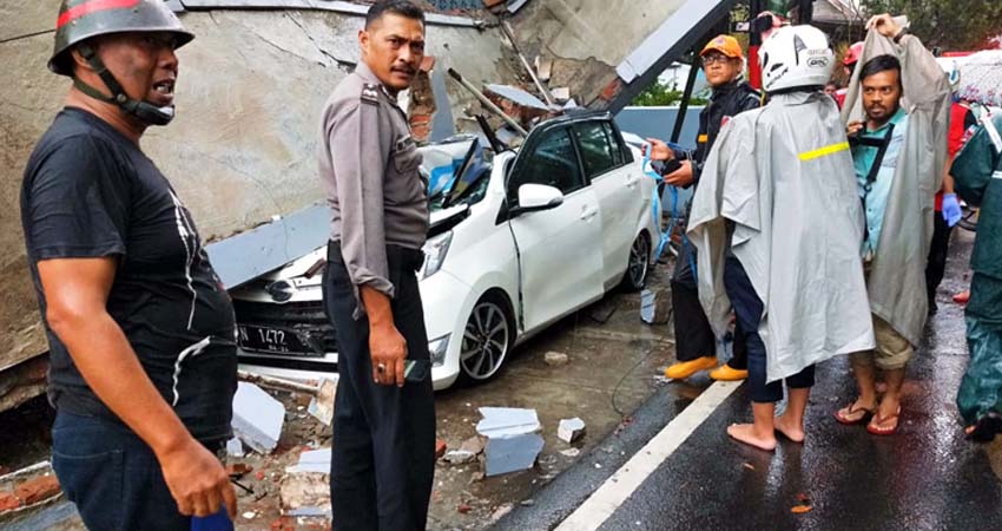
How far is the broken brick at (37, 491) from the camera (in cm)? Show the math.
Endpoints: (14, 494), (57, 479)
True size ≈ 21.9 cm
Size in pixels = sqrt((57 - 14)^2 + (494 - 479)^2) = 46 px
Focal length ≈ 800 px
Distance from the camera = focal length * true size / size in pixels = 800 * 21.9 / 46 = 380.9 cm
